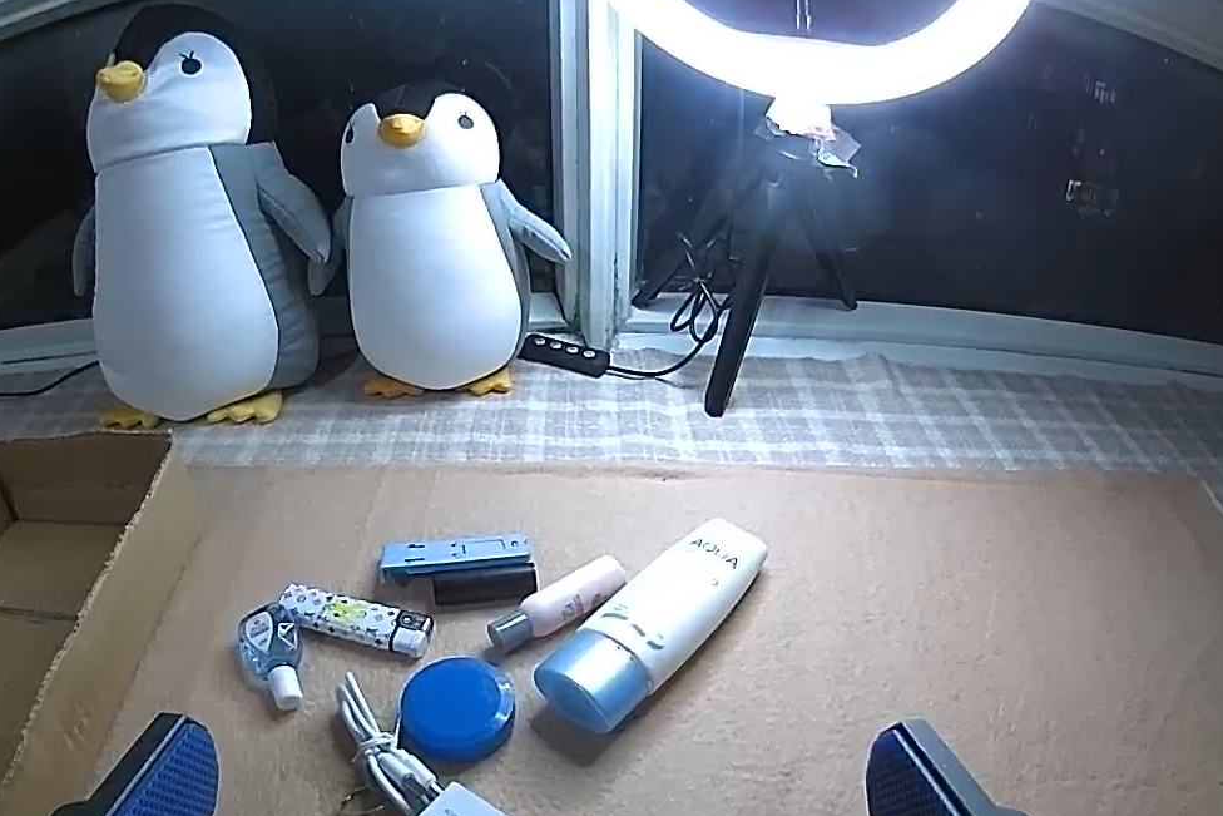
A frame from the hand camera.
[request] What's the camera depth reading for the sunscreen tube at pixel (629, 648)?
(a) 0.327 m
(b) 1.786 m
(c) 1.014 m
(d) 0.575 m
[reply] a
[request] I'm wondering whether the blue lid at pixel (455, 700) is less wide than 0.024 m.
(a) Yes
(b) No
[reply] b
[request] With the gripper opened to 0.06 m, will the sunscreen tube at pixel (629, 648) fit between the fingers?
(a) Yes
(b) No
[reply] a
[request] Quick one: depth of the blue lid at pixel (455, 700)?
(a) 0.325 m
(b) 0.163 m
[reply] a
